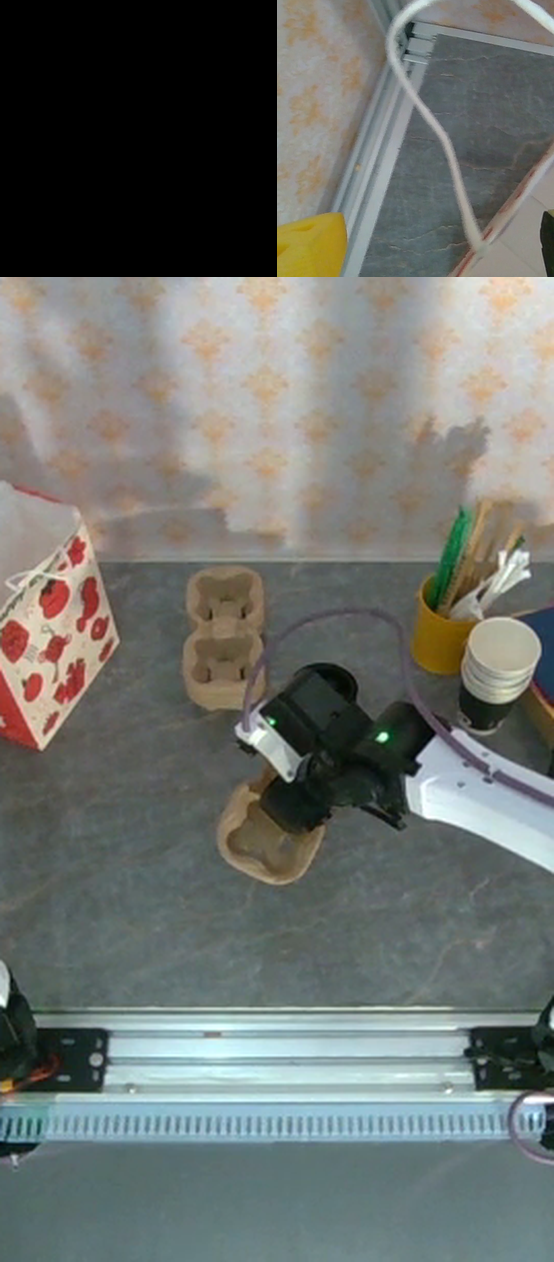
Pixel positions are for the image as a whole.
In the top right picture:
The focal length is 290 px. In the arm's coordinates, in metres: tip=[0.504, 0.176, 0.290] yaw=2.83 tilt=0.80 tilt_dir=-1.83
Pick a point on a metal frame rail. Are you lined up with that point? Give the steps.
Metal frame rail: pixel (377, 154)
Where the gripper would land if it went straight down: (456, 223)
Error right in the picture ≈ -0.102 m
Error up in the picture ≈ 0.087 m
Picture right, in the arm's axes = (cos(yaw), sin(yaw)) = (cos(2.83), sin(2.83)) = (-0.952, 0.307)
Picture up, in the arm's axes = (-sin(yaw), cos(yaw)) = (-0.307, -0.952)
Move = error right × picture right + error up × picture up = -0.102 × (-0.952, 0.307) + 0.087 × (-0.307, -0.952) = (0.070, -0.114) m
Goal = tip + move = (0.504, 0.176) + (0.070, -0.114) = (0.574, 0.062) m
Length of the move = √(0.070² + (-0.114)²) = 0.134 m
Lined up (within 0.02 m)? 0.134 ≥ 0.02, so no
